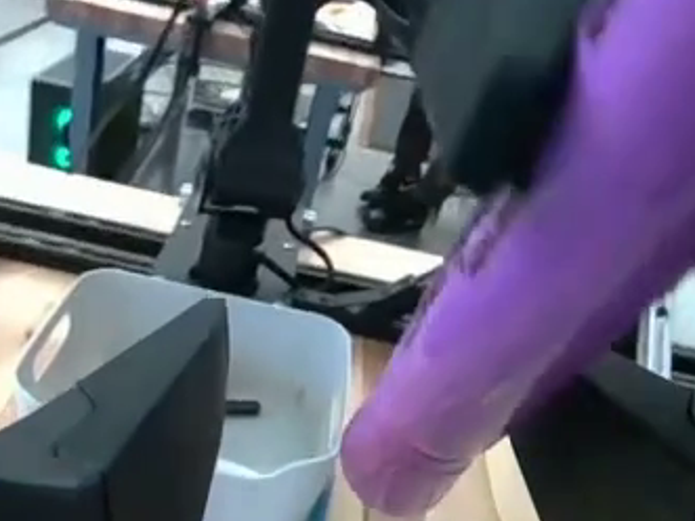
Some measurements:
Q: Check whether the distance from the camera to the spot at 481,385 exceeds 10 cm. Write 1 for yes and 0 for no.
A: 0
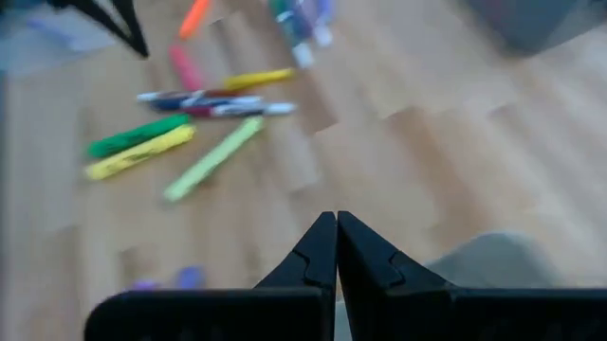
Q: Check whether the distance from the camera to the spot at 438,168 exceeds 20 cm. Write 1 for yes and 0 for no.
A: 1
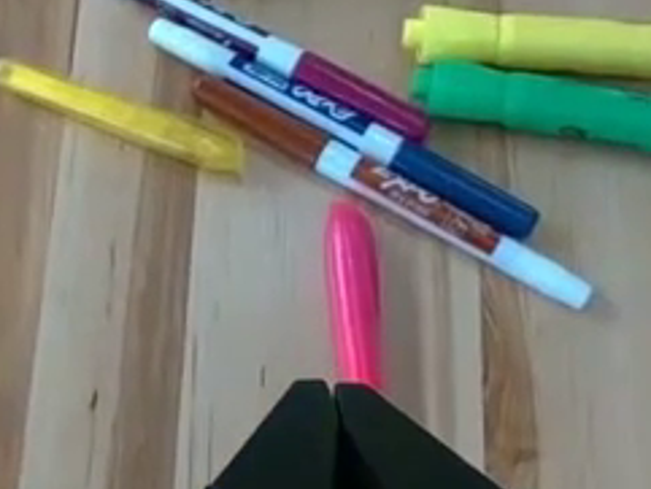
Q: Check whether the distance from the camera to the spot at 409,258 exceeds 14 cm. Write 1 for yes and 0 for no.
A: 1
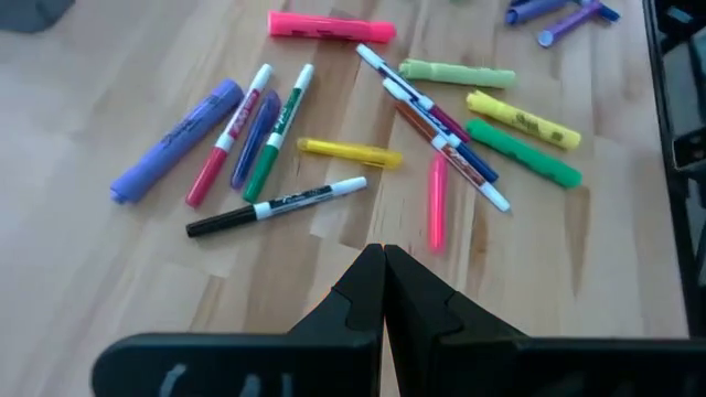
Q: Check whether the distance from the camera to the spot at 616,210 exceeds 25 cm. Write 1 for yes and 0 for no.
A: 1
